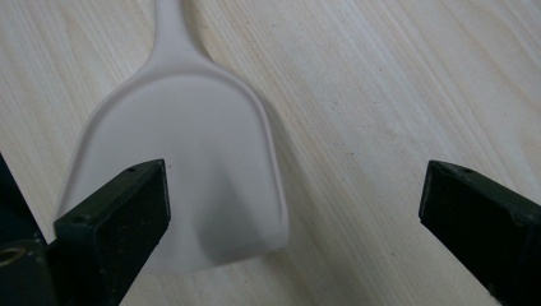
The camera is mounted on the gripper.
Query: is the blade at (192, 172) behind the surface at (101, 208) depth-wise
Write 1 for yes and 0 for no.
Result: 1
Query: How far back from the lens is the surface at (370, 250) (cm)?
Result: Around 14.0 cm.
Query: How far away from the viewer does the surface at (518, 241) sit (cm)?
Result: Around 6.2 cm.
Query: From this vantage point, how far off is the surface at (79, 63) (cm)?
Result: Around 15.4 cm.
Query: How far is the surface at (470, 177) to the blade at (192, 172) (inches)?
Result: Around 4.7 in.
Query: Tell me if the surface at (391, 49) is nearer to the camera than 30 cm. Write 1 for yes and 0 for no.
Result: 1
